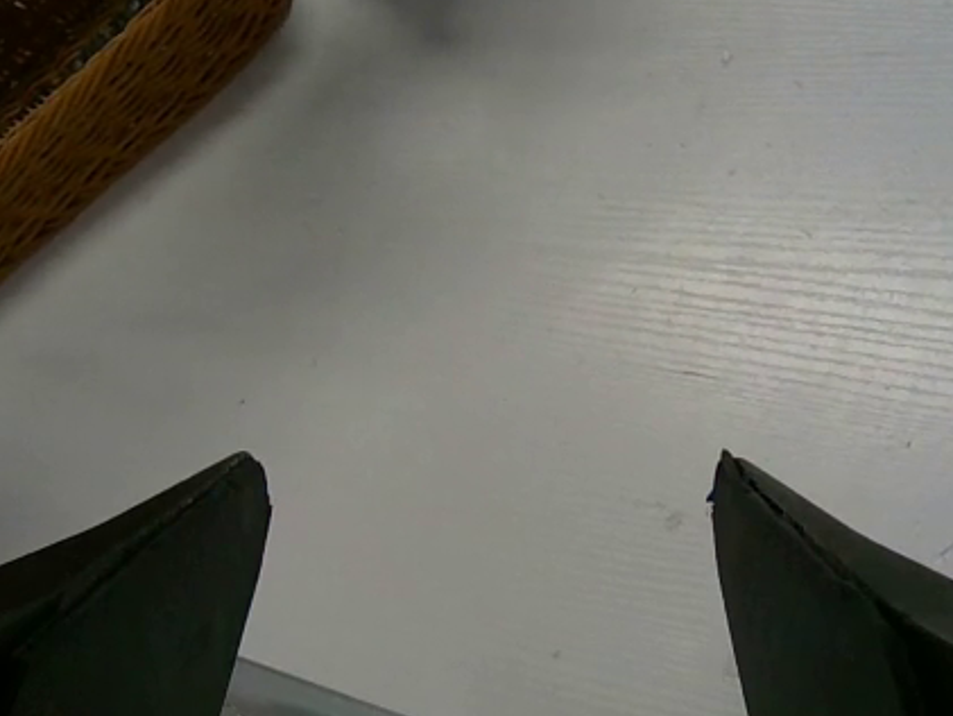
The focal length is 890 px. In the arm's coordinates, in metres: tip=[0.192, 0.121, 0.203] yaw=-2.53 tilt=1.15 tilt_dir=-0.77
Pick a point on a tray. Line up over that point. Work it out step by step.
Tray: at (75, 116)
Spot straight below the gripper: (708, 530)
Error right in the picture: about -0.280 m
Error up in the picture: about 0.194 m
Picture right, in the arm's axes = (cos(yaw), sin(yaw)) = (cos(-2.53), sin(-2.53)) = (-0.819, -0.574)
Picture up, in the arm's axes = (-sin(yaw), cos(yaw)) = (0.574, -0.819)
Move = error right * picture right + error up * picture up = -0.280 * (-0.819, -0.574) + 0.194 * (0.574, -0.819) = (0.341, 0.002) m
Goal = tip + move = (0.192, 0.121) + (0.341, 0.002) = (0.533, 0.123) m
Length of the move = sqrt(0.341^2 + 0.002^2) = 0.341 m
Lined up before moving (within 0.02 m)? 0.341 >= 0.02, so no
